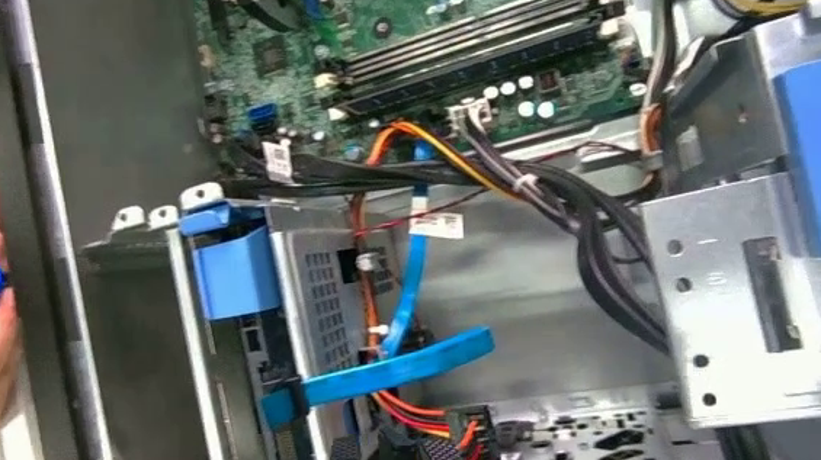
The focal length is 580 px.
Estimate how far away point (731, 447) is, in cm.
16.4
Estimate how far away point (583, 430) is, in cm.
28.2
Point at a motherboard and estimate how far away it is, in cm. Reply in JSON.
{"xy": [358, 10], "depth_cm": 33.2}
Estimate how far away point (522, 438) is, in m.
0.28
